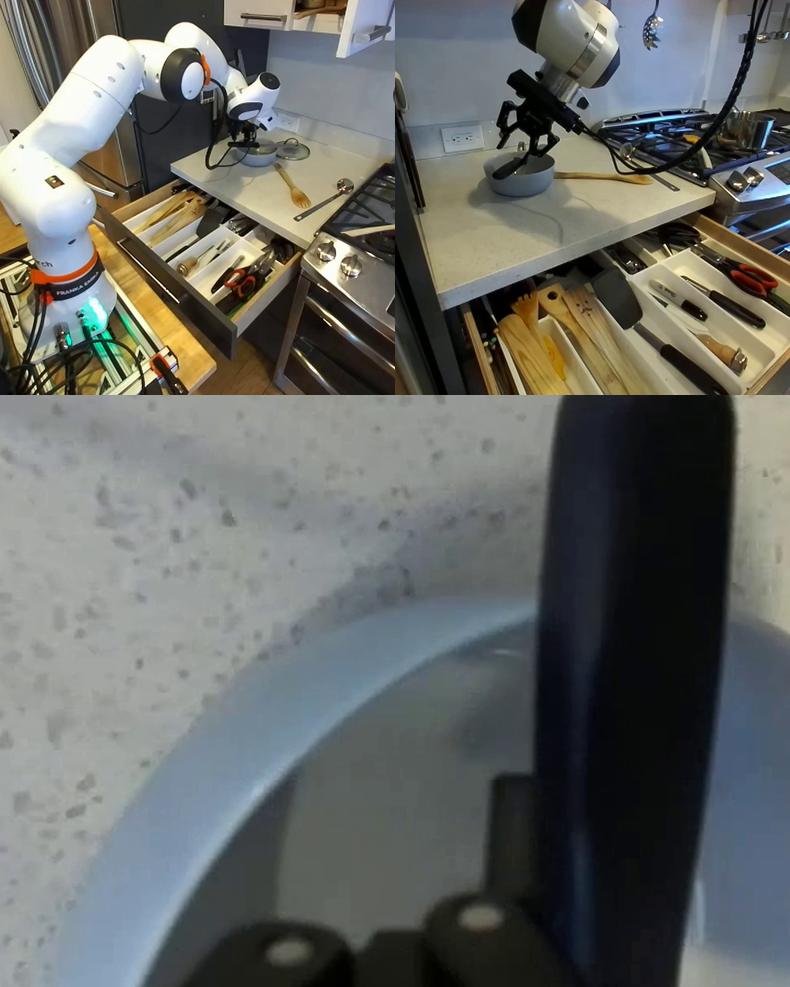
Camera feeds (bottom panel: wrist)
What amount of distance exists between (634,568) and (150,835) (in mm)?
86

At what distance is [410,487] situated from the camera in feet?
0.807

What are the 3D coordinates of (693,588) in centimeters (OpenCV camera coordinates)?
(4.4, -1.5, 17.5)

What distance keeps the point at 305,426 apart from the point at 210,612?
0.130ft

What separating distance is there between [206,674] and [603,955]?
9.4 cm

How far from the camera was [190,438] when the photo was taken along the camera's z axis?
0.222m

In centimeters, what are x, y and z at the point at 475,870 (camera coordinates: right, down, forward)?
(1.8, 4.0, 26.7)

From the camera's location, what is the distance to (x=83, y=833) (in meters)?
0.225

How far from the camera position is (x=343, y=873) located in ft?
0.821

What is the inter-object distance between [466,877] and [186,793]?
0.092m

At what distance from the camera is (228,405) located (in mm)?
225

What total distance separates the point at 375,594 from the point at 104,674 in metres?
0.056

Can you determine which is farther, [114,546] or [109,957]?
[114,546]

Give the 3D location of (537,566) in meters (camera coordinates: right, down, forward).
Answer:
(0.032, -0.027, 0.264)

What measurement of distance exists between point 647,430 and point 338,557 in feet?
0.295

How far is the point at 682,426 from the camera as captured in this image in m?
0.166

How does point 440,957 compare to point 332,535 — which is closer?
point 440,957

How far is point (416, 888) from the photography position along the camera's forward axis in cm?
26.1

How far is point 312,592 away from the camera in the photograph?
0.785 ft

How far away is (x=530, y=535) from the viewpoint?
26.3 centimetres

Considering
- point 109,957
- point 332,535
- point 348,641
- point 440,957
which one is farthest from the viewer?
point 332,535

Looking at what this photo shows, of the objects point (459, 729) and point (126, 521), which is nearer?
point (126, 521)

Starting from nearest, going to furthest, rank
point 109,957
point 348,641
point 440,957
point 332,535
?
point 440,957 → point 109,957 → point 348,641 → point 332,535
